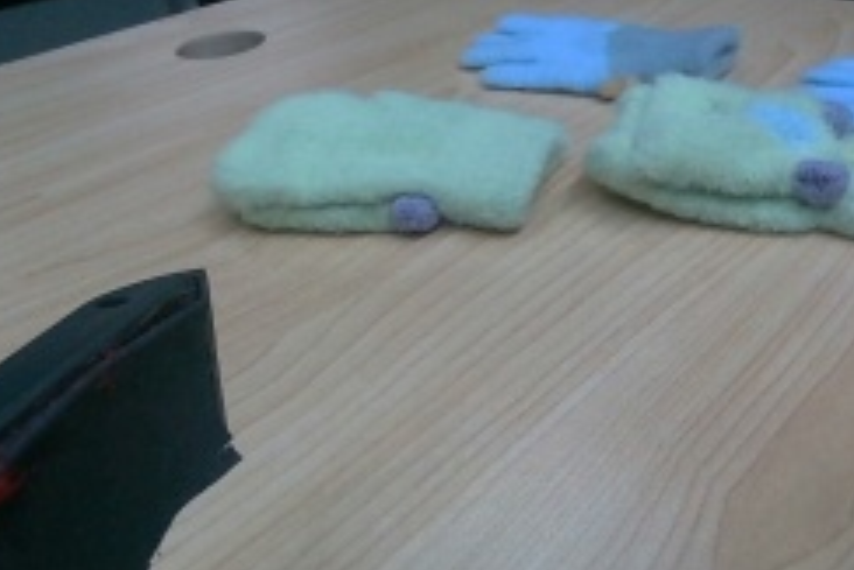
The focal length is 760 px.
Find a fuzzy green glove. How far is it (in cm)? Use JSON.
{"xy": [390, 162], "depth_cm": 25.0}
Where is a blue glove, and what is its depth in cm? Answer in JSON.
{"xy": [579, 57], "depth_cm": 34.7}
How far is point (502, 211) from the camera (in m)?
0.239
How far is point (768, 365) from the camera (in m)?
0.188
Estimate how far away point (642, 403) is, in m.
0.179
